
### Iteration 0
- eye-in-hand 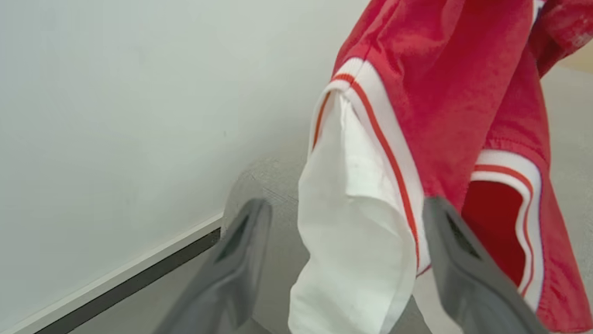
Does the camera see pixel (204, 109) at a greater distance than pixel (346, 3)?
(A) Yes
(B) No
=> (B)
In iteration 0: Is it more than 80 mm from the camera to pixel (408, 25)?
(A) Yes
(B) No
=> (A)

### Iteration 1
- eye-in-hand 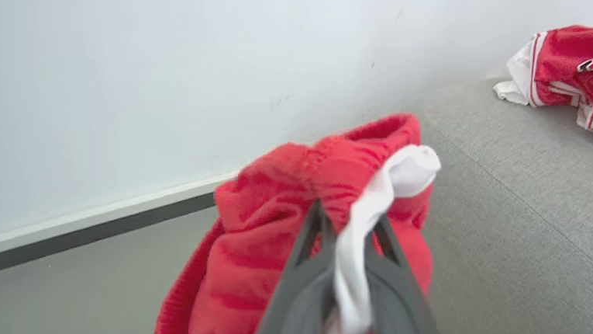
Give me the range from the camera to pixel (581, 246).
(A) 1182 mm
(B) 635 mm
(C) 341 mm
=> (C)
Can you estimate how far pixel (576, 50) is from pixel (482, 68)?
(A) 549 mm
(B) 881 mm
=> (A)
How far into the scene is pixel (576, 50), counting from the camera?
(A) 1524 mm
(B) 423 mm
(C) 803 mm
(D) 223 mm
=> (B)
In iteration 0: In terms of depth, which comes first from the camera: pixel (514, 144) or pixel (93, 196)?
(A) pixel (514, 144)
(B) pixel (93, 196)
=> (A)
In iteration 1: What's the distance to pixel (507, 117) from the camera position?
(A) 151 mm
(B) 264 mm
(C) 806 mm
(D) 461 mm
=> (D)
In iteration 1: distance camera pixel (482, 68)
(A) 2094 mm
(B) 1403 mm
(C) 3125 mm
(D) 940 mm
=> (D)
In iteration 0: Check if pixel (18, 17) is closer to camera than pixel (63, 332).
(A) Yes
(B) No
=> (A)
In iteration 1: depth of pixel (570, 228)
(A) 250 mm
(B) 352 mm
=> (B)
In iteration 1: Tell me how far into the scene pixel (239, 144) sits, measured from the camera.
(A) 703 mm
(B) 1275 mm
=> (A)
